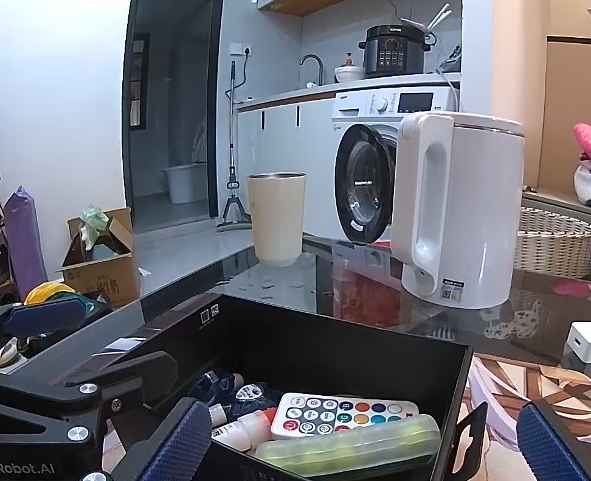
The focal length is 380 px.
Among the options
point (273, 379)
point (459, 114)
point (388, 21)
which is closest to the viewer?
point (273, 379)

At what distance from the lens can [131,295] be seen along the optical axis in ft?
4.793

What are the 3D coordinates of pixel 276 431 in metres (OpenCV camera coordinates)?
(-0.013, 0.104, 0.187)

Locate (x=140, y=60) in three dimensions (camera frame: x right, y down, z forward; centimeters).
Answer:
(-202.1, -228.6, 402.3)

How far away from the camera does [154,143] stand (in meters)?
4.344

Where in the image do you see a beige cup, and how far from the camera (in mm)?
(278,218), 520 mm

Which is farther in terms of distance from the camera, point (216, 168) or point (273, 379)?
point (216, 168)

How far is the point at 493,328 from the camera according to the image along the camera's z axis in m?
0.339

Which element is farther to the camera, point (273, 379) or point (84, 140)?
point (84, 140)

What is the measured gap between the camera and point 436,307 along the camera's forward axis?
15.61 inches

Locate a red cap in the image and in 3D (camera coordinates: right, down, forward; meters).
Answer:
[270,416], at (-0.018, 0.105, 0.210)

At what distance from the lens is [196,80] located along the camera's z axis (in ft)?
12.533

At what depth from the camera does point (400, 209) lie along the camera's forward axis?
362mm

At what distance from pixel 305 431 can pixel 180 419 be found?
11.8 cm

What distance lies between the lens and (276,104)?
7.107 ft

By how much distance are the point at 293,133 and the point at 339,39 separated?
2.818ft

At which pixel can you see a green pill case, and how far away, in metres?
(348, 450), 0.131 metres

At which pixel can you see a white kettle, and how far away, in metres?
(460, 212), 0.375 metres

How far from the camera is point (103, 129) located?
5.146 feet

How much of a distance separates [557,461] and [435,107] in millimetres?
1298

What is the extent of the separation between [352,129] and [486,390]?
128.9cm
